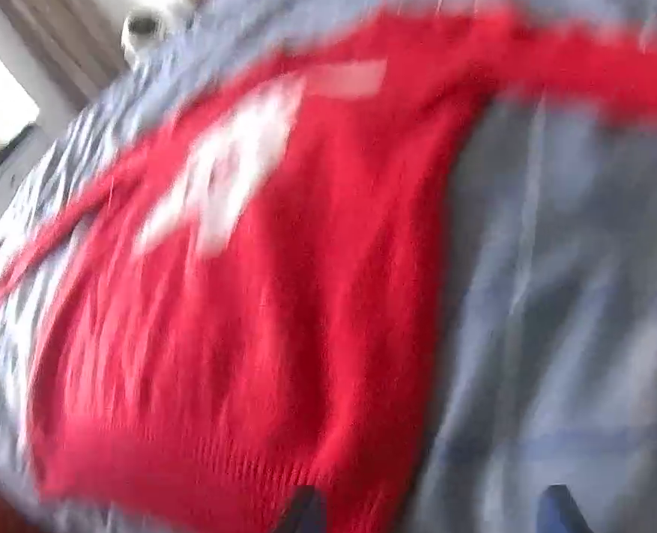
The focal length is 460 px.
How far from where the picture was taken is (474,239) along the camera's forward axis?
0.198m

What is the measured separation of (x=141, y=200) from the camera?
40.1cm

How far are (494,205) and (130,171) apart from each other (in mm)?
416

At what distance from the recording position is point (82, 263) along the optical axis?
0.382m

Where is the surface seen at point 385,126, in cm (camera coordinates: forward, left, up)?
(28.1, -3.2, 8.9)

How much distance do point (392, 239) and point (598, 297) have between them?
3.65 inches

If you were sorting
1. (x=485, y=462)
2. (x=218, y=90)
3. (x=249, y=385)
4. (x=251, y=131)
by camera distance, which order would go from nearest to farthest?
(x=485, y=462) → (x=249, y=385) → (x=251, y=131) → (x=218, y=90)

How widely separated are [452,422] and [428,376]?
21 mm

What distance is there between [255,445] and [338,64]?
0.354 m

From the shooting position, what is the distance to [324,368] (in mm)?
190

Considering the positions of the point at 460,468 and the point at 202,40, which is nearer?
the point at 460,468

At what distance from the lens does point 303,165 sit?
28.5 centimetres

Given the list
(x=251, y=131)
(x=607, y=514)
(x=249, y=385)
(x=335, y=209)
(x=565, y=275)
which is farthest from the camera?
(x=251, y=131)

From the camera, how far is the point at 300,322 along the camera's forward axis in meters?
0.205

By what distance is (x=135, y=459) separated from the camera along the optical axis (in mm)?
224

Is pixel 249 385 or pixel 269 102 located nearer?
pixel 249 385

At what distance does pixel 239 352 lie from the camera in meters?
0.215

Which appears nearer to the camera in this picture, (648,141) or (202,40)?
(648,141)

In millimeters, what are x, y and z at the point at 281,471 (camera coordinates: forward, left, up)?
(175, 22, -82)

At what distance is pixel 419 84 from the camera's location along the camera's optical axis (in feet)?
1.011

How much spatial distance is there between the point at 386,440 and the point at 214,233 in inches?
6.89

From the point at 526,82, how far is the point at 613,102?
59mm

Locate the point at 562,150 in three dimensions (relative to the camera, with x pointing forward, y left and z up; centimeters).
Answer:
(22.2, -12.0, 6.9)
